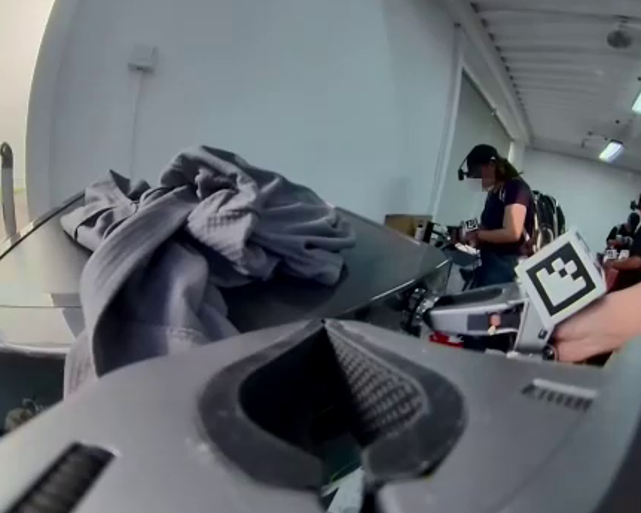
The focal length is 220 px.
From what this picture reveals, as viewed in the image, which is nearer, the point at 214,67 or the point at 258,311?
the point at 258,311

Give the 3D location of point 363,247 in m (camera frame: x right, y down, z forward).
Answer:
(0.062, -0.012, 0.319)

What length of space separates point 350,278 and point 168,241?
0.17 meters

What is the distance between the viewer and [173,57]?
1.495 feet

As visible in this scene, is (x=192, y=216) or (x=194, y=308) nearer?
(x=194, y=308)

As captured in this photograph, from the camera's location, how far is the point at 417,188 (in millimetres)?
1492

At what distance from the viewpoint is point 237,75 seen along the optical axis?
1.940ft

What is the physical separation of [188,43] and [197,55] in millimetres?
52

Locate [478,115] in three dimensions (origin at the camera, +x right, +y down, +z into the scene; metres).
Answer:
(1.888, -1.590, 1.958)

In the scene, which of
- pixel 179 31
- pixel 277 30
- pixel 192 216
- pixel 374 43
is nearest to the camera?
pixel 192 216

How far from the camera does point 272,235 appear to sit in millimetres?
179

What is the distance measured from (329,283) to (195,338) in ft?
0.42

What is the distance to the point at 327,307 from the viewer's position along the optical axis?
0.585 feet

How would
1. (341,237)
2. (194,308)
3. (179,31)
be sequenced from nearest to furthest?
1. (194,308)
2. (341,237)
3. (179,31)

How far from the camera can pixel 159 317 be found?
0.10 metres

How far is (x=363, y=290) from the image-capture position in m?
0.21

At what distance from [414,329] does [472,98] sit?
277.6 cm

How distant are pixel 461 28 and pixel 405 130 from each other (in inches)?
49.69

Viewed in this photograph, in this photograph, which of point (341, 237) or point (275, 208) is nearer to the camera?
point (275, 208)

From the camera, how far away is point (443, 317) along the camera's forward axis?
0.784 feet

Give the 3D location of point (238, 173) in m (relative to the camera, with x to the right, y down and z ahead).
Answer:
(-0.070, -0.069, 0.175)

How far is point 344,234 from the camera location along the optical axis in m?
0.25

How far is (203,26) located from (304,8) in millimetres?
426
